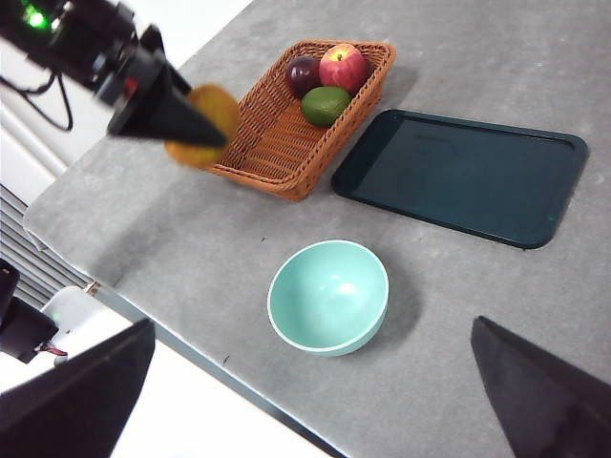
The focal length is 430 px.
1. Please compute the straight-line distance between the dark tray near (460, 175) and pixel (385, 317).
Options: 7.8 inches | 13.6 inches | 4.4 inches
7.8 inches
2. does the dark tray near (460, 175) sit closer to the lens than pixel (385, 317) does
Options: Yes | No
No
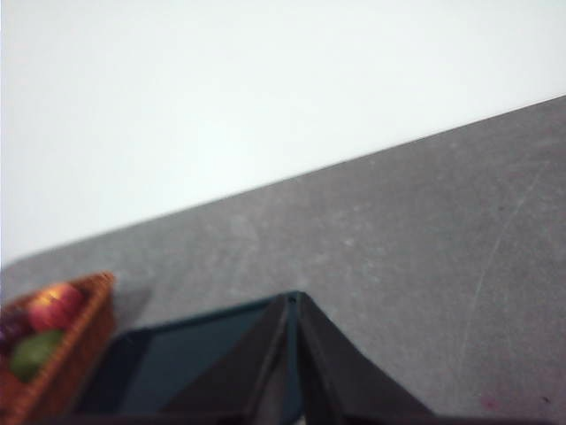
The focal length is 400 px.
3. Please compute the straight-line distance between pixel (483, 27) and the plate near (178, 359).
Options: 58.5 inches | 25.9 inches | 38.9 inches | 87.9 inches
25.9 inches
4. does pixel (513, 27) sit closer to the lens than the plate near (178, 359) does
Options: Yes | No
No
